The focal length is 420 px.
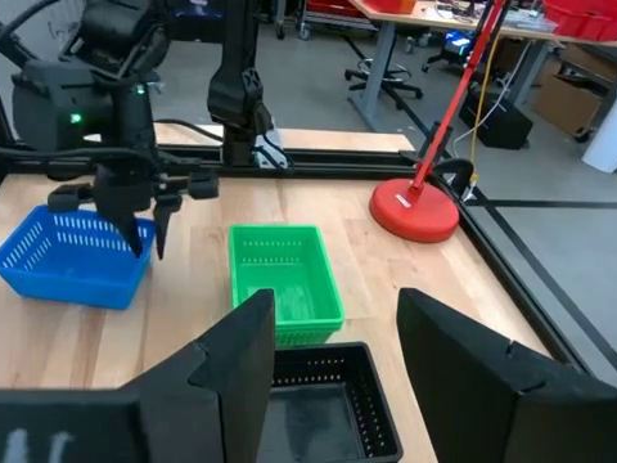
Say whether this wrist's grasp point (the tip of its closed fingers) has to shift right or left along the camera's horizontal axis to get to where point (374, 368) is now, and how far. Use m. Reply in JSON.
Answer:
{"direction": "right", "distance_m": 0.054}

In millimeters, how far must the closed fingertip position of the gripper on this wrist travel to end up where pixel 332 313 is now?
344

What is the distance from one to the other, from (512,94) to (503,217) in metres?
1.268

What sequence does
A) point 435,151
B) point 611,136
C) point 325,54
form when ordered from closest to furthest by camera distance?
point 435,151 < point 611,136 < point 325,54

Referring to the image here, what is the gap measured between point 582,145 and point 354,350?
339.7 centimetres

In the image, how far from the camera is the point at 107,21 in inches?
14.52

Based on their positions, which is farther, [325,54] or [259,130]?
[325,54]

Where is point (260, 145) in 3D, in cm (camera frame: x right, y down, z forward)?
(-8.2, -14.5, 70.7)

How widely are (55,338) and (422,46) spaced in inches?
183.93

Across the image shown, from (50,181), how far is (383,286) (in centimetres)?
51.8

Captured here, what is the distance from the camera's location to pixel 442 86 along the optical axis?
355.7 cm

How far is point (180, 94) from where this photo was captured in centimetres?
268.9

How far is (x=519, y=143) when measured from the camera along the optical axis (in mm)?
2841

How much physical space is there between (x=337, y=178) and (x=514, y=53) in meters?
3.172

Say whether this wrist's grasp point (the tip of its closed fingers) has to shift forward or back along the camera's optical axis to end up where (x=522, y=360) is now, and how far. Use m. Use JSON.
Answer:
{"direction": "back", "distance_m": 0.042}

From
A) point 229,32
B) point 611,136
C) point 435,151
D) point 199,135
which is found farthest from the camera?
point 611,136

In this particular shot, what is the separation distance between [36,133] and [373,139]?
648 mm

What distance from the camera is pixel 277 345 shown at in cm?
41.7

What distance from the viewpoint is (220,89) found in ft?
1.999

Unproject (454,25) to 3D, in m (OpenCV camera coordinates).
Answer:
(0.784, -1.110, 2.249)

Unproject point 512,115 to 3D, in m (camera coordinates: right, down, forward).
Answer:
(1.354, -0.774, 2.793)

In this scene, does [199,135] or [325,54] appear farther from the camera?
[325,54]

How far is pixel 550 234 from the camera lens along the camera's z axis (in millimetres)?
2134

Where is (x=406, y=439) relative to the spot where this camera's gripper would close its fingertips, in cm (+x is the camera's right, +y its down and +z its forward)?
(8.9, 18.5, 29.9)

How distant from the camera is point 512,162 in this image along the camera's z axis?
2.684 metres

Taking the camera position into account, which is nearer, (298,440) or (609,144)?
(298,440)

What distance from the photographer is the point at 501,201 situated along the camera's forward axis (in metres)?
2.310
